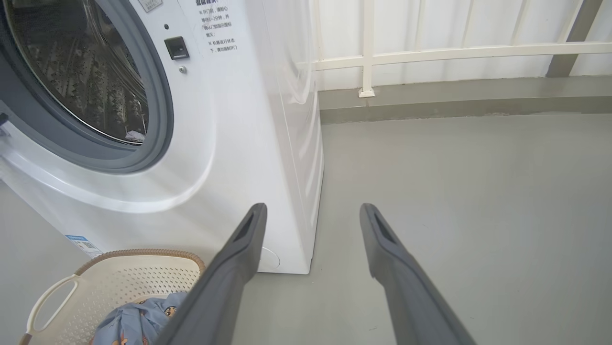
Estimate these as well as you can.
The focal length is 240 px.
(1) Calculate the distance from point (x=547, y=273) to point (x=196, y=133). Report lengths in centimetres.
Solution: About 64.6 centimetres.
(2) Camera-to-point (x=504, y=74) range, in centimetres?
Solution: Approximately 96.5 centimetres.
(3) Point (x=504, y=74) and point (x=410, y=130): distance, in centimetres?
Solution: approx 54.4 centimetres
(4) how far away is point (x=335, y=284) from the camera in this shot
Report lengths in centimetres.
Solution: That's 46.2 centimetres.
